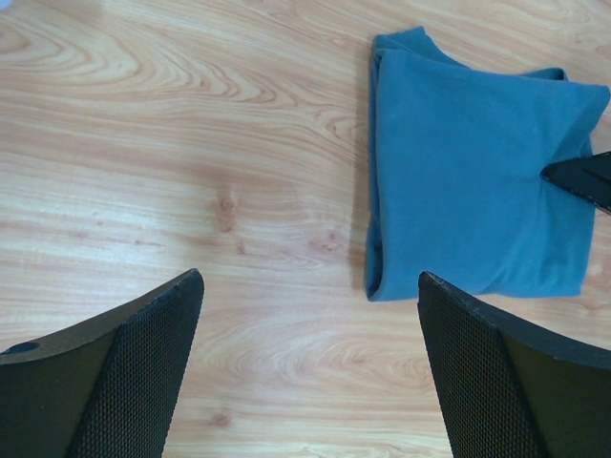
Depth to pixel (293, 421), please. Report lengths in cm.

The camera is 32.2 centimeters from pixel (293, 421).

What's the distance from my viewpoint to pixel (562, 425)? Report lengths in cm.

6.4 centimeters, roughly.

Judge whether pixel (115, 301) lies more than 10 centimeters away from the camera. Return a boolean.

True

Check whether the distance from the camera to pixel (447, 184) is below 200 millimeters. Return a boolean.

False

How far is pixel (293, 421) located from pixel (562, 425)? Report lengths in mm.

It comes to 295 millimeters.

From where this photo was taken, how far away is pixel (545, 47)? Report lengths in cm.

I'd estimate 38.2 centimeters.

